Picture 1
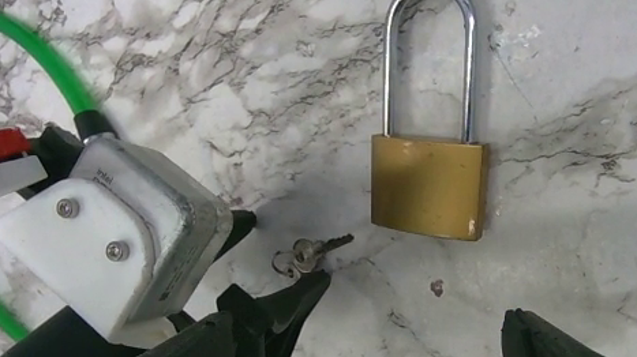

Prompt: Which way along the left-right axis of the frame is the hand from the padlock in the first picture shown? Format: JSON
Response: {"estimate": "left"}

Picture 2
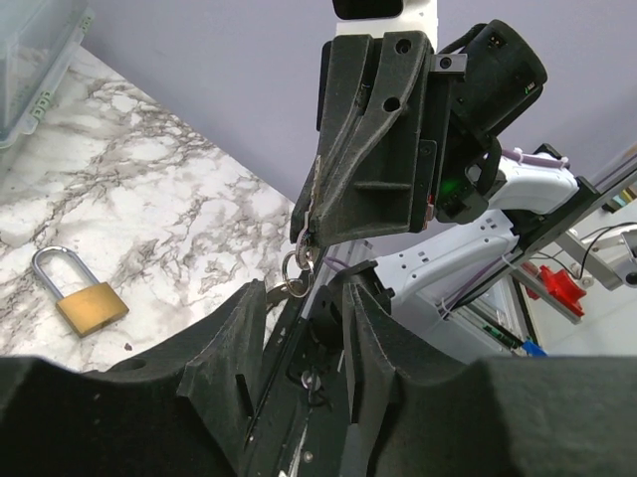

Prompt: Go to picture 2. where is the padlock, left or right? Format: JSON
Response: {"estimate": "left"}

